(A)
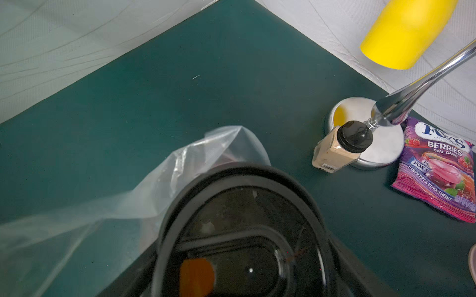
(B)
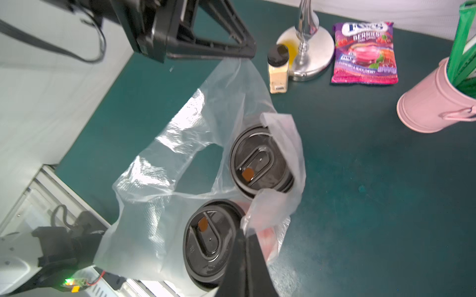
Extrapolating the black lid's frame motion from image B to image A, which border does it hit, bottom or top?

Bottom.

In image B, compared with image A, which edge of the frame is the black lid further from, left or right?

Right.

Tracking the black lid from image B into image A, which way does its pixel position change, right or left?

Right.

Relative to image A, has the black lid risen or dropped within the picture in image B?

Risen.

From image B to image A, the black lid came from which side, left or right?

Left.

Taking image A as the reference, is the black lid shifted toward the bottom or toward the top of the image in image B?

Toward the top.

